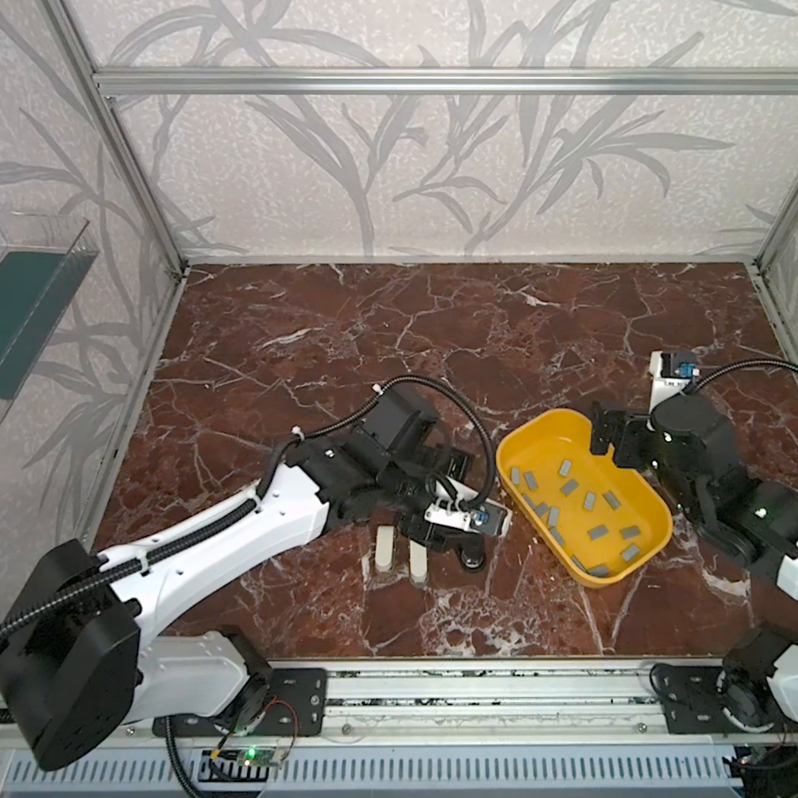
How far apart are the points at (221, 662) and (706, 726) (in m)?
0.57
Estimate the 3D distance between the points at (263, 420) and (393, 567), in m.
0.33
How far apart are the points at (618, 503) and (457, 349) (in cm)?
36.9
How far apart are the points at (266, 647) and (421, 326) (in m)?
0.57
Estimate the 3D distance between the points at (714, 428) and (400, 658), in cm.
50.3
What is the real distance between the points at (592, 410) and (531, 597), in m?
0.28
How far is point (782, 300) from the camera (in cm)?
124.5
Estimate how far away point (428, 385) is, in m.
0.64
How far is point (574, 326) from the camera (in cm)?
114.0
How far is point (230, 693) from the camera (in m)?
0.63
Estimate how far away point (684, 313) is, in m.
1.17
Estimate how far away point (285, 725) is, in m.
0.73
